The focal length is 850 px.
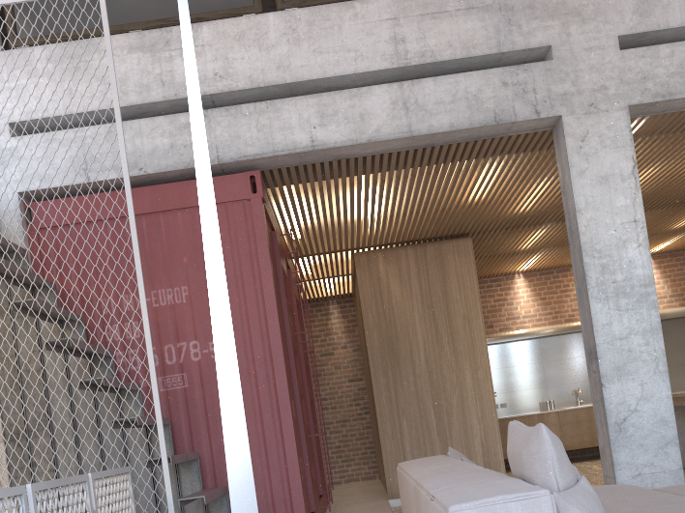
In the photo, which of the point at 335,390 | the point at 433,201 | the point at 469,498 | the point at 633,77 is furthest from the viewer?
the point at 335,390

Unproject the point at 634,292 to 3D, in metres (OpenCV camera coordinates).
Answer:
(2.27, 0.28, 6.65)

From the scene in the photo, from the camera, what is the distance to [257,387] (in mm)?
6668

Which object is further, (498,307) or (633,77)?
(498,307)

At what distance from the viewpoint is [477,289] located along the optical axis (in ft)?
34.8

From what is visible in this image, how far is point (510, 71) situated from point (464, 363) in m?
4.40

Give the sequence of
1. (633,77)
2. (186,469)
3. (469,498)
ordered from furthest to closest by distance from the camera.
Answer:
1. (633,77)
2. (186,469)
3. (469,498)

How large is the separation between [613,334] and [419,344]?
4107 mm

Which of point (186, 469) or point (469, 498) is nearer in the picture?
point (469, 498)

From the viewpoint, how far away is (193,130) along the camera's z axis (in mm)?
2931

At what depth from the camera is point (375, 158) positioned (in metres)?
7.36

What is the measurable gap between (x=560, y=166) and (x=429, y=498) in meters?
4.59

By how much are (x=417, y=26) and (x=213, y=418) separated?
11.4ft

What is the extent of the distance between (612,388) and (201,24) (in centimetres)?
432

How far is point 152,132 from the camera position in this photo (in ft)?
22.8

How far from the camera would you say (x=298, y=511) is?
6449 mm

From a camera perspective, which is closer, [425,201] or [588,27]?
[588,27]

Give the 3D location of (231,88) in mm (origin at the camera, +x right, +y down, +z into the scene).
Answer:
(-871, -1298, 7019)

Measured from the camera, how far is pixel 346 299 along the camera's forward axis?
14638 millimetres

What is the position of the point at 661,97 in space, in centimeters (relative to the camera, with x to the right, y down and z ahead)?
(250, -123, 695)

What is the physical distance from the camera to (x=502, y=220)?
34.5 ft

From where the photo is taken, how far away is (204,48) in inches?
279

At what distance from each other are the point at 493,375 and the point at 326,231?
551cm
